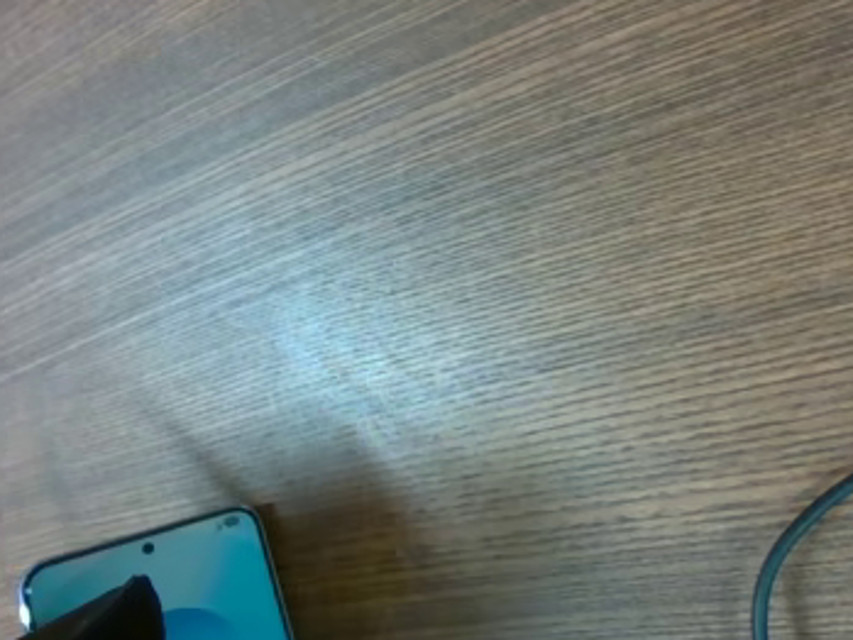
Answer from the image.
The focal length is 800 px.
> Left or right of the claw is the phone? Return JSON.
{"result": "left"}
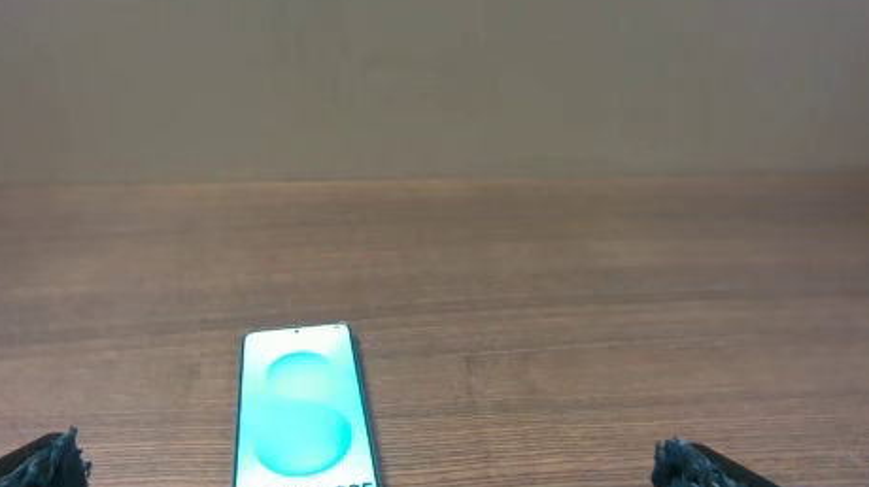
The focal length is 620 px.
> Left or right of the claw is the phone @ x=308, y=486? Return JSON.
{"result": "left"}
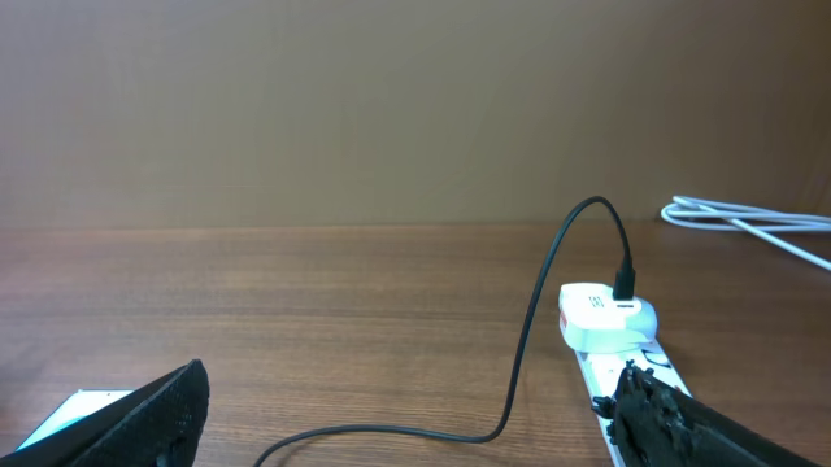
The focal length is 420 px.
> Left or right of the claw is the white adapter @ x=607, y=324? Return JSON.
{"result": "right"}
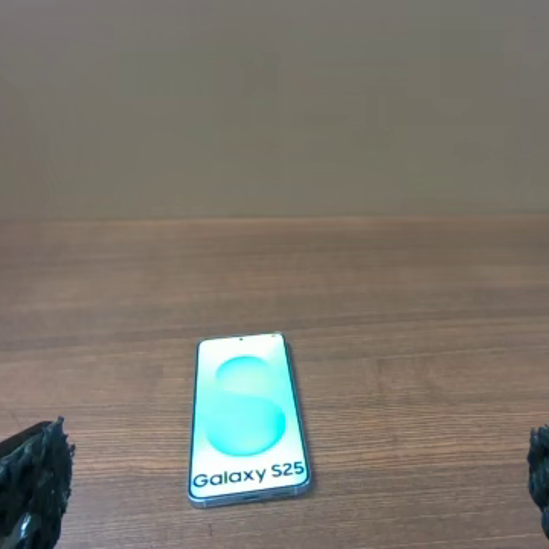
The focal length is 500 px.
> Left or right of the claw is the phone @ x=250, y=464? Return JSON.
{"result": "left"}
